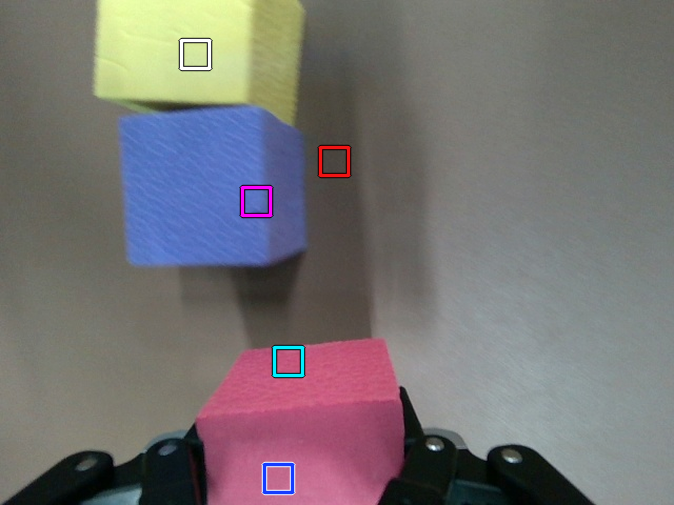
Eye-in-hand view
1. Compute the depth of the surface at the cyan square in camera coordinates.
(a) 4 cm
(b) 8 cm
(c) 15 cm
c
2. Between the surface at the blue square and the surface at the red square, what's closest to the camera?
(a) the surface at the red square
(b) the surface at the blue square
b
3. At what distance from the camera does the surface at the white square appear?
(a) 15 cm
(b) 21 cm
a
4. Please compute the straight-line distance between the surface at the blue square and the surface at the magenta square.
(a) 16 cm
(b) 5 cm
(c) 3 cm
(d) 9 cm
d
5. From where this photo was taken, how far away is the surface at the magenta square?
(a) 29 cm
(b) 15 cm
b
